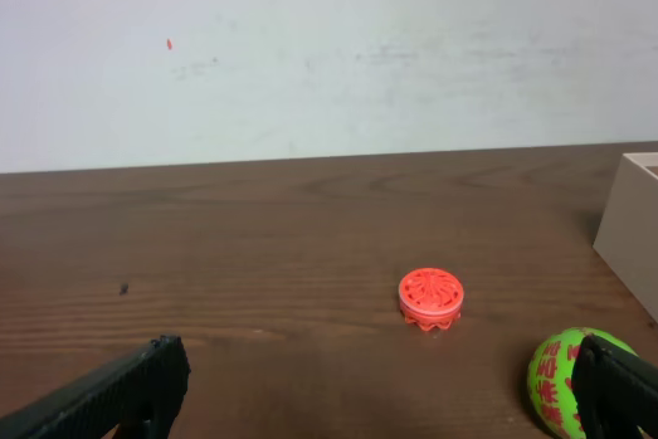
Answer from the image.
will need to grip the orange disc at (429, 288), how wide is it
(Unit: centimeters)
Approximately 4.9 centimeters
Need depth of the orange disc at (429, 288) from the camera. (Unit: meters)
Approximately 0.333 meters
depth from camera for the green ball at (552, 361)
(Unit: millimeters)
Approximately 232 millimeters
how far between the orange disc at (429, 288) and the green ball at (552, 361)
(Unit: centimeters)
Approximately 11.9 centimeters
